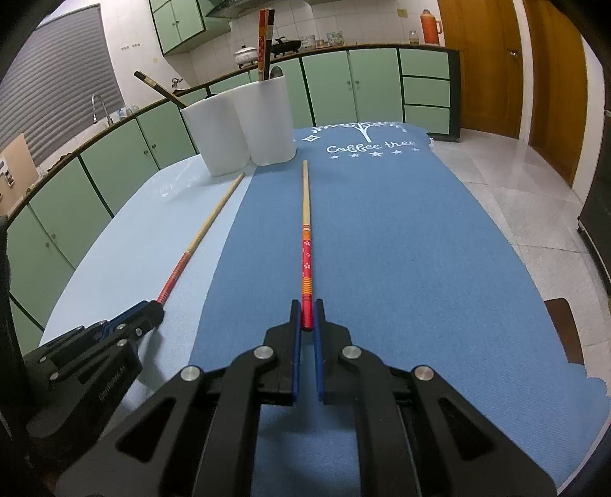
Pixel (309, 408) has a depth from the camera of 10 centimeters.
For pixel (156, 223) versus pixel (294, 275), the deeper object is pixel (156, 223).
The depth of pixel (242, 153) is 32 centimeters.
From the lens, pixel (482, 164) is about 118 centimeters away.
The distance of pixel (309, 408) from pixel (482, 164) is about 174 centimeters.
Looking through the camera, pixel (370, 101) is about 147 centimeters away.
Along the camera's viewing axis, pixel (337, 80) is 142 centimeters out.
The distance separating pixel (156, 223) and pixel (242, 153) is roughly 16 centimeters.
